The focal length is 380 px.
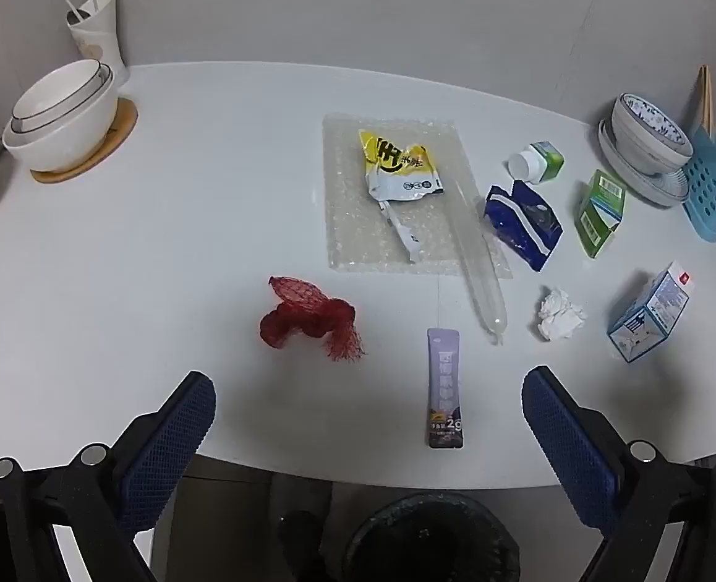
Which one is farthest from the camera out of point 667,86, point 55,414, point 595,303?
point 667,86

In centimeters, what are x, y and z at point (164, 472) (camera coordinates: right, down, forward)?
(-4.5, 4.3, 7.4)

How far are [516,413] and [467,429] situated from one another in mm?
47

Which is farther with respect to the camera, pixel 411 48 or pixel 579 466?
pixel 411 48

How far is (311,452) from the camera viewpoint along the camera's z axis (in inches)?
10.42

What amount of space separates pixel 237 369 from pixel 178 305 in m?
0.08

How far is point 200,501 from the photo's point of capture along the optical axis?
1.345 ft

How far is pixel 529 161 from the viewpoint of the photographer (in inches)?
15.59

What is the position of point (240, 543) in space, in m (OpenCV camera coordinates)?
(-0.244, 0.521, 0.631)

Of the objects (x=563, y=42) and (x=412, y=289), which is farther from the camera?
(x=563, y=42)

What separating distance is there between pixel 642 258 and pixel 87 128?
71.1cm

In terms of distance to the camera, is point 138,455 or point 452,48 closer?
point 138,455

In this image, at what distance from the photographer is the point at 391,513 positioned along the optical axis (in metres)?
0.54

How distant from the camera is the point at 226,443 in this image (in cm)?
26.1

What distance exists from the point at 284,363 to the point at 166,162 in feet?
0.94

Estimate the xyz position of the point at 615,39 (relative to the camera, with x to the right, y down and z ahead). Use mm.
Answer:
(389, -375, 380)

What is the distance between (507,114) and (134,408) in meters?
0.60

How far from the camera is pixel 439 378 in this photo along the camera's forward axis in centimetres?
29.8

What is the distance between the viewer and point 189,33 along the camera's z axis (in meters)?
0.47

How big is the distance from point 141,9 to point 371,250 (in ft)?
1.83

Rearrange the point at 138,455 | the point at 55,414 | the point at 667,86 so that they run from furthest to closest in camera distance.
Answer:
the point at 667,86, the point at 55,414, the point at 138,455

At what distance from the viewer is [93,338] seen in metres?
0.29

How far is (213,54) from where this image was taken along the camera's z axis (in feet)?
1.66
